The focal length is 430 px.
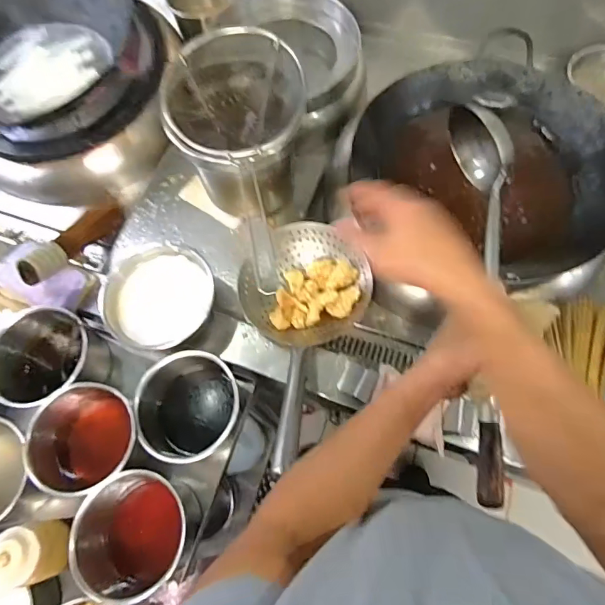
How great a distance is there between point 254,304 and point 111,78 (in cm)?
58.4

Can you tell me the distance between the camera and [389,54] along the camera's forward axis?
101.4 cm

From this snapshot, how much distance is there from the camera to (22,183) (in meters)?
0.935

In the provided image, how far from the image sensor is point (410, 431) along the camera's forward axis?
1.536 feet

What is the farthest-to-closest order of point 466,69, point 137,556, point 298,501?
point 466,69 → point 137,556 → point 298,501

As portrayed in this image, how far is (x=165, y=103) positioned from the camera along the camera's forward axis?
2.320 feet

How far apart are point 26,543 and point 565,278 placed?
86.1cm

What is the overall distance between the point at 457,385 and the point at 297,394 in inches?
10.51

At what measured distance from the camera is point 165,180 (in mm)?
918

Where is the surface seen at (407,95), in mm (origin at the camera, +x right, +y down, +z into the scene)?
(186, -366, 748)

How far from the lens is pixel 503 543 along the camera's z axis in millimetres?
331

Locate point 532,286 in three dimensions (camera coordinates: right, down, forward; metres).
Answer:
(0.388, -0.029, 0.722)

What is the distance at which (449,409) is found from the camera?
675 millimetres

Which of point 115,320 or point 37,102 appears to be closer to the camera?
point 115,320

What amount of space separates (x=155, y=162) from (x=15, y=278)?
0.358 metres

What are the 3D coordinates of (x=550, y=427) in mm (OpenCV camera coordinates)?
(203, 101, 355)

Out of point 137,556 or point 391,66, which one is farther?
point 391,66

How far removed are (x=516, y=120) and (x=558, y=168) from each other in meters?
0.113

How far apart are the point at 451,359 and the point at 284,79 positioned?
0.546 metres

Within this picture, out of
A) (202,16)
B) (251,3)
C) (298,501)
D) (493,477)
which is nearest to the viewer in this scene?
(298,501)

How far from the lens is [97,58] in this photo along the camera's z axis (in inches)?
35.99

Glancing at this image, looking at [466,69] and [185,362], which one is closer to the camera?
[185,362]

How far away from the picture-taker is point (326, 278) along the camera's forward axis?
31.09 inches
